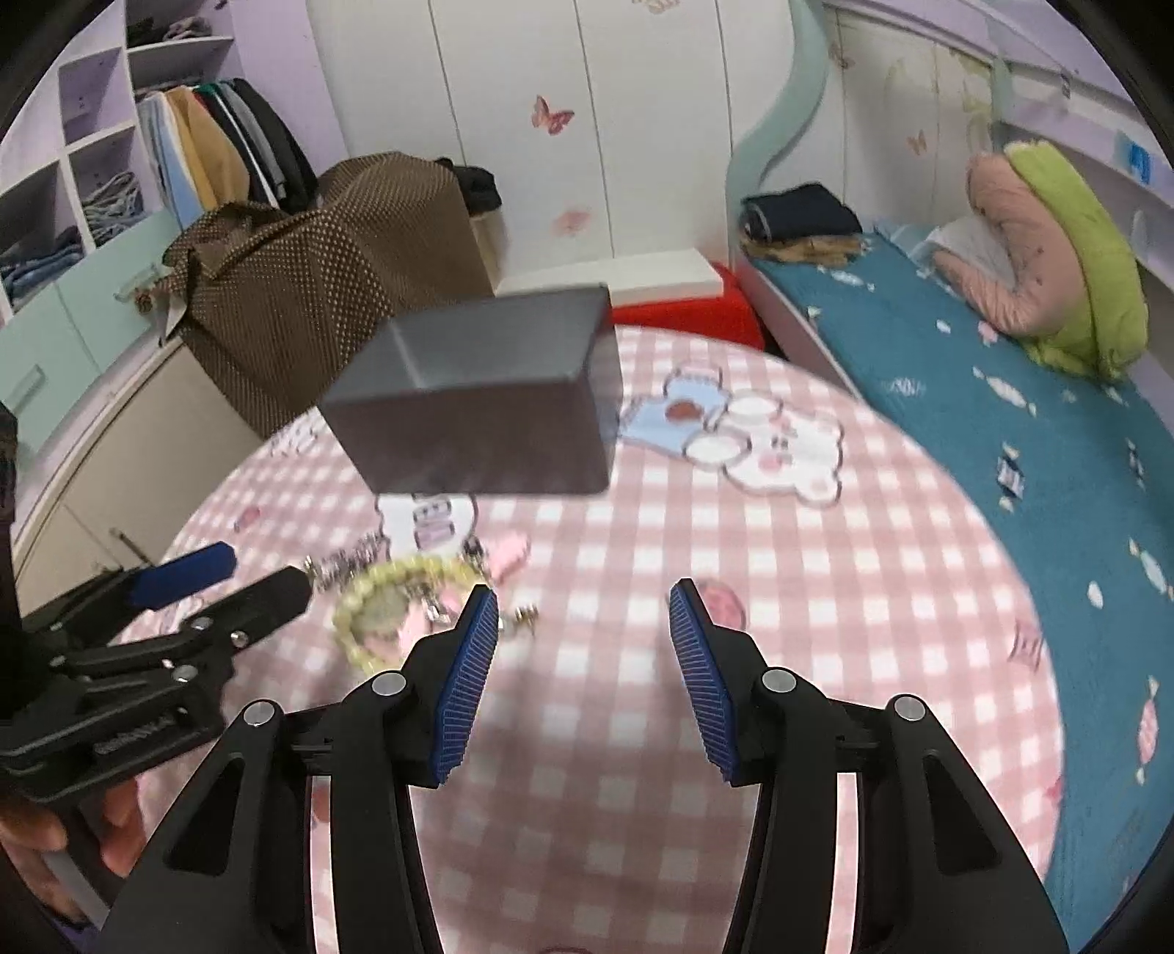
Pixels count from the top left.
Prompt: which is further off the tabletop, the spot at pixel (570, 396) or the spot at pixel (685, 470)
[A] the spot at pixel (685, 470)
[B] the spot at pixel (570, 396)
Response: B

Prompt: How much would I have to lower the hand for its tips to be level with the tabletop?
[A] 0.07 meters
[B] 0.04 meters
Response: B

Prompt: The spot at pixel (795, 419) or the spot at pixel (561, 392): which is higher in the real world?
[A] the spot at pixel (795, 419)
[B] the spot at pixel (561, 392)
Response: B

